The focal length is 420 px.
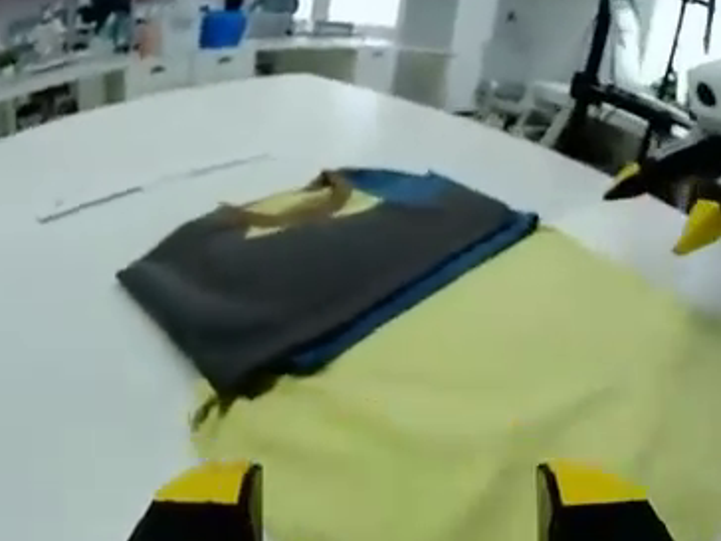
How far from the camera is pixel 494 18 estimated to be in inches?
149.95

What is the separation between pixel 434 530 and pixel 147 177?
461 millimetres

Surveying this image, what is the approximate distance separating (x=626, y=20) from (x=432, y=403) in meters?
0.893

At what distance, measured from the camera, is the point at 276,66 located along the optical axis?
11.343ft

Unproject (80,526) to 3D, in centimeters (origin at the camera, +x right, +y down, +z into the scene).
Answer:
(-12.7, 10.8, 12.9)

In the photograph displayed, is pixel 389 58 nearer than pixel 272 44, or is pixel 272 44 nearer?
pixel 272 44

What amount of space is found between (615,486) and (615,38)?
2.599ft

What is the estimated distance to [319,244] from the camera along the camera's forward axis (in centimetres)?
32.2

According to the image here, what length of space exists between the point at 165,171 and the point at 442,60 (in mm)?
3803

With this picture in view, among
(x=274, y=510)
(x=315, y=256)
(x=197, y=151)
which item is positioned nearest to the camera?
(x=274, y=510)

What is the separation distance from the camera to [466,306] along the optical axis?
10.89 inches

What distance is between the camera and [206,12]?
220.5 centimetres

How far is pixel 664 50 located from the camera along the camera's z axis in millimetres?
2999

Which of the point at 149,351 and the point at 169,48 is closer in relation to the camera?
the point at 149,351

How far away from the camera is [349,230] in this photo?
0.345m

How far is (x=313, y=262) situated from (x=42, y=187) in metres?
0.412

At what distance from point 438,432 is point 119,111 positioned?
0.893 meters

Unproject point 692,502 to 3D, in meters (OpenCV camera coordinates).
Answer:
(0.174, 0.122, 0.145)

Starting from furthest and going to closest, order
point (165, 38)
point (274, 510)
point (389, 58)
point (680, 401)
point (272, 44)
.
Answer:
point (389, 58)
point (272, 44)
point (165, 38)
point (680, 401)
point (274, 510)

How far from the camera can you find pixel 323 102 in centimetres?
80.2

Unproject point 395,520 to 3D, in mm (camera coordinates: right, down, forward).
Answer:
(12, 101, 150)

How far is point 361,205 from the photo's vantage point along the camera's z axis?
389 millimetres
